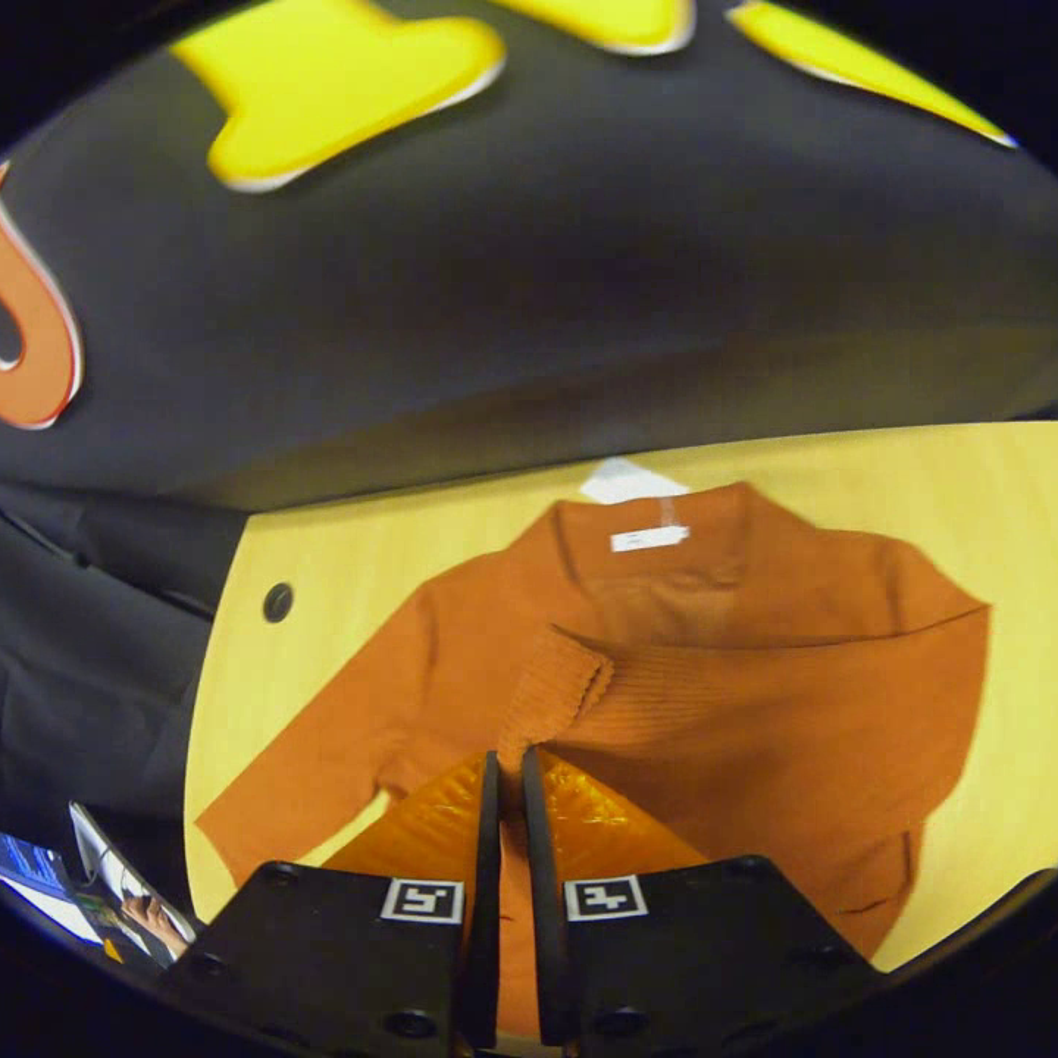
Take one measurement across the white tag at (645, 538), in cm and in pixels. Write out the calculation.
Physical span ≈ 6.2 cm
Opposite edges: (612, 543), (688, 532)
Span in pixels = sqrt((688 - 612)^2 + (543 - 532)^2) = 77 px
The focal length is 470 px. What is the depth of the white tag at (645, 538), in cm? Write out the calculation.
Distance = focal length * physical span / span in pixels = 470 * 6.2 / 77 = 37.8 cm
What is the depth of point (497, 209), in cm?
14.8
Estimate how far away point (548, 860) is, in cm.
7.3
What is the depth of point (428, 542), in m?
0.46
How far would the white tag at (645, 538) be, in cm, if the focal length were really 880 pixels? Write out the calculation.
Distance = focal length * physical span / span in pixels = 880 * 6.2 / 77 = 70.9 cm
